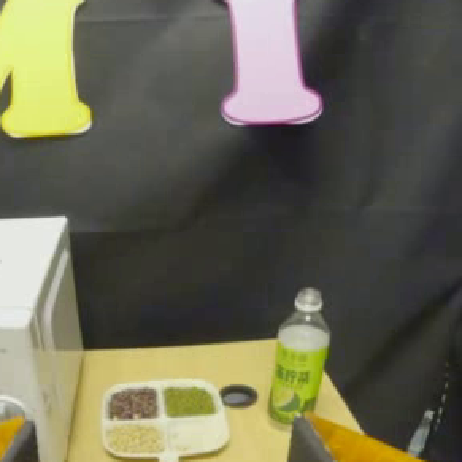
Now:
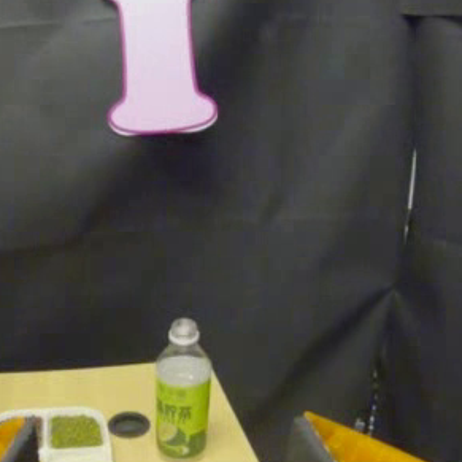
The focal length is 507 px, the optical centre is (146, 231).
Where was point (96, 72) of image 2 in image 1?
[208, 65]
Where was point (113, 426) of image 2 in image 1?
[223, 397]
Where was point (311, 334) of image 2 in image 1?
[395, 319]
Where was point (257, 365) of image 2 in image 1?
[350, 345]
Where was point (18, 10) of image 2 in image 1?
[132, 4]
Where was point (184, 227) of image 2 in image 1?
[287, 214]
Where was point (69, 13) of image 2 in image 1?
[181, 9]
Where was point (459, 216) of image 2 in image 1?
out of view
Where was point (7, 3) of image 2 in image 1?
out of view
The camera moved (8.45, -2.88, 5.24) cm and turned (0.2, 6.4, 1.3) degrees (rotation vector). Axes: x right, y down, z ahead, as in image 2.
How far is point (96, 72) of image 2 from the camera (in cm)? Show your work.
Match in image 1: (208, 65)
Lens distortion: too large to triangulate
Depth: about 75.3 cm
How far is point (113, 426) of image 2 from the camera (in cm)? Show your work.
Match in image 1: (223, 397)
Lens distortion: too large to triangulate
Depth: about 62.4 cm
